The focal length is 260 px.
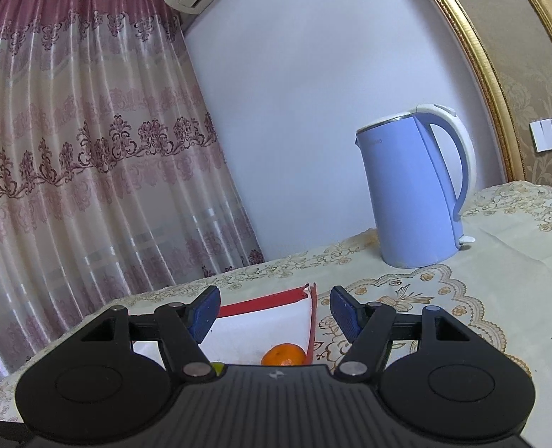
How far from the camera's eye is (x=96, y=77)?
3.074 feet

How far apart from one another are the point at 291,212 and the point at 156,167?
0.67 metres

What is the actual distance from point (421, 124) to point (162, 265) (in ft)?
3.54

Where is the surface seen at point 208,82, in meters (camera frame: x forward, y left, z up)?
(1.294, 0.374, 0.782)

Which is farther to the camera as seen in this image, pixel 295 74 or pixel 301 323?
pixel 295 74

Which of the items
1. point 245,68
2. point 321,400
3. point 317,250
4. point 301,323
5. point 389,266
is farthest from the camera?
point 245,68

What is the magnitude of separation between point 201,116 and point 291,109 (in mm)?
572

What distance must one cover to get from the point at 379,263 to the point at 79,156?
1123 millimetres

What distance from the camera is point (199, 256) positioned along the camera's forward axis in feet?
4.07

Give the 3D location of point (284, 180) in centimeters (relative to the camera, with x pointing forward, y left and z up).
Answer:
(122.5, -4.1, 20.1)

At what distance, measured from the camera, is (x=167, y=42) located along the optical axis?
48.80 inches

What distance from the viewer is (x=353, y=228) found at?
3.611 ft

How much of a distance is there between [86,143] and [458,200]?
1225 millimetres

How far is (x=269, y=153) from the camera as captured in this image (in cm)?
122.1

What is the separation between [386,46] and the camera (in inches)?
29.09

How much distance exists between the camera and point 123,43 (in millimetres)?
1020

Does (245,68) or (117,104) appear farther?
(245,68)

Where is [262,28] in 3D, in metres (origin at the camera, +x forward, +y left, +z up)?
(1.000, 0.061, 0.912)

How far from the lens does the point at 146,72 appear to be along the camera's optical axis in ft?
3.73

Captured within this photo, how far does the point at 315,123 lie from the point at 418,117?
0.76 metres

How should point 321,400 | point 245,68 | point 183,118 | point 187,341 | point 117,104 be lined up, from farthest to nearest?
point 183,118 > point 245,68 > point 117,104 > point 187,341 > point 321,400

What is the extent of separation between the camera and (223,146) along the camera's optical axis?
1.38 meters

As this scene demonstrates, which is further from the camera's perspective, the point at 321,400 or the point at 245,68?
the point at 245,68
